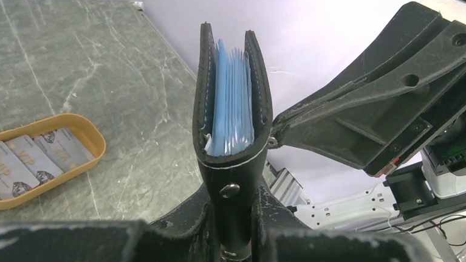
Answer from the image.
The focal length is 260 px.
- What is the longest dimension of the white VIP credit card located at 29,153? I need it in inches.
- About 3.3 in.
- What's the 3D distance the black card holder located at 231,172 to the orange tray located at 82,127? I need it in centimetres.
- 51.4 cm or so.
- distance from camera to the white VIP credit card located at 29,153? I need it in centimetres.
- Looks like 40.9 cm.
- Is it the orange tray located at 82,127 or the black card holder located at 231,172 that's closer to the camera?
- The black card holder, I think.
